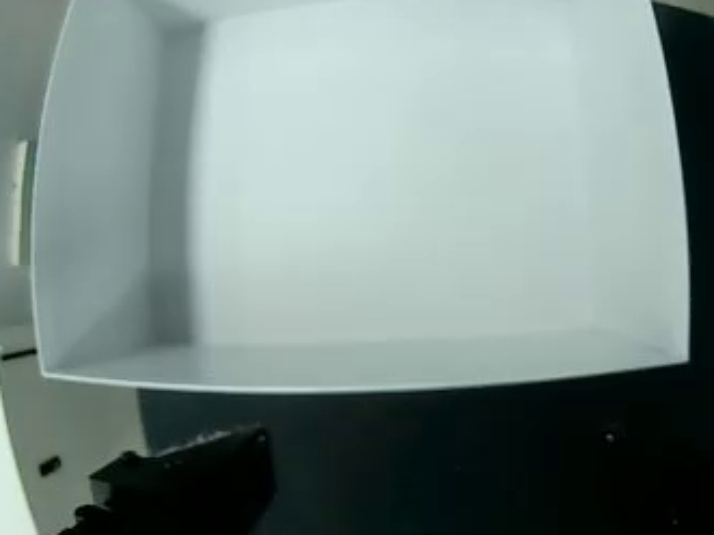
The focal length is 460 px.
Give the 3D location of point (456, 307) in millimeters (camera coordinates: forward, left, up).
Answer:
(339, -75, -30)

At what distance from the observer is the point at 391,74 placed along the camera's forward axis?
1.140 feet

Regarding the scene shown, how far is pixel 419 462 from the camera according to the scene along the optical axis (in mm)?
340

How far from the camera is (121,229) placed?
1.134ft

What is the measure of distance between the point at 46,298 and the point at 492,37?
394 mm

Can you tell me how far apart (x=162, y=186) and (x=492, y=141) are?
284 millimetres

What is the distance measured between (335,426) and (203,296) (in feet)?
0.499

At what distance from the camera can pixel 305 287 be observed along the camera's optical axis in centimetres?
35.7

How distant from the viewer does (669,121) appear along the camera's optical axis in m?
0.185

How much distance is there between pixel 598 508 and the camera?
1.030 feet

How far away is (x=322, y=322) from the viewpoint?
355mm

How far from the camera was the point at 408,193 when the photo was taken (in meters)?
0.345

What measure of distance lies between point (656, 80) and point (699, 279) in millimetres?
203

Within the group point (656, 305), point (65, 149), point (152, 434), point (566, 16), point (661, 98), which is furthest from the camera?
point (152, 434)

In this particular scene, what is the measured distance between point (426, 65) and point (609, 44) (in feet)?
0.485

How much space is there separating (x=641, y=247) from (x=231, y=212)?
305mm

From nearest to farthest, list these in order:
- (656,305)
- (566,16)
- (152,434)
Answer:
(656,305)
(566,16)
(152,434)

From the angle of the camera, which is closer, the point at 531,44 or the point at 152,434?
the point at 531,44

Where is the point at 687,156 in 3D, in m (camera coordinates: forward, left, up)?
(0.306, -0.276, 0.098)

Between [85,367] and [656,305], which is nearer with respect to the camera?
[656,305]

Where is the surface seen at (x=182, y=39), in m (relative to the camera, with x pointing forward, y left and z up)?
(0.379, 0.176, 0.216)

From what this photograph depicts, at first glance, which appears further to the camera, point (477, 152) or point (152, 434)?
point (152, 434)

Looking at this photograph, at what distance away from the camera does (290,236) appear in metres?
0.360
